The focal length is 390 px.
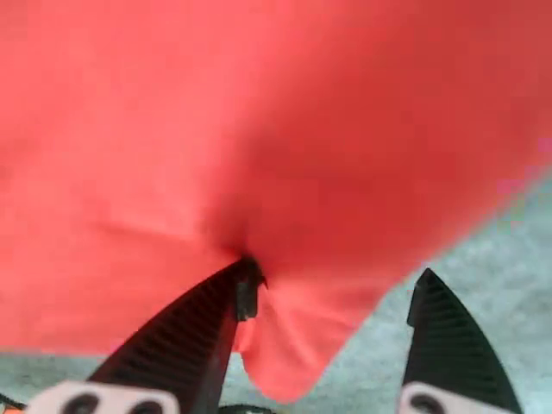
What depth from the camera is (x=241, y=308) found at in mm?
120

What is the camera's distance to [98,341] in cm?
17.8

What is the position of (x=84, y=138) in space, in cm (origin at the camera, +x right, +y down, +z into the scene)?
(-5.6, -1.9, 11.0)

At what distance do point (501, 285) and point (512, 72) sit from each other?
8.3cm

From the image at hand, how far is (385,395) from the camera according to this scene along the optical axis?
0.220 metres

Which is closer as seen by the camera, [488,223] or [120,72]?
[120,72]

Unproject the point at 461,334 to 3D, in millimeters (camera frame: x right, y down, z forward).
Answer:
(42, 30, 92)

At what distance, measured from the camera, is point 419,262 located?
0.132 meters

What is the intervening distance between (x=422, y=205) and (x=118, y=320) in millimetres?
129

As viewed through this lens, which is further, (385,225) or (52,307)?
(52,307)

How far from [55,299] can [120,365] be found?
9.4 cm

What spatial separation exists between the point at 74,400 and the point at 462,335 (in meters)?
0.082

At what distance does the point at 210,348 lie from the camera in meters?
0.091

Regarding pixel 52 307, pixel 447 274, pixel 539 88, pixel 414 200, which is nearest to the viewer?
pixel 539 88

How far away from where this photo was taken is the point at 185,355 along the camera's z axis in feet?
0.288

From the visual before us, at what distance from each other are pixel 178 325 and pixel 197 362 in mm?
13

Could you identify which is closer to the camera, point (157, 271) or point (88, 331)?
point (157, 271)

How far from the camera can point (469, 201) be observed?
11.7 centimetres

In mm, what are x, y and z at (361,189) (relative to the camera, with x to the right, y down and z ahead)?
(23, -5, 114)

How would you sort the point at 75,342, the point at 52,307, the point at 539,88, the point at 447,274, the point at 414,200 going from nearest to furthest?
the point at 539,88 < the point at 414,200 < the point at 447,274 < the point at 52,307 < the point at 75,342

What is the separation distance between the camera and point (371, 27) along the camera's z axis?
0.291 feet

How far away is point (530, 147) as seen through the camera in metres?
0.104

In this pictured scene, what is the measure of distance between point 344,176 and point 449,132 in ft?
0.098
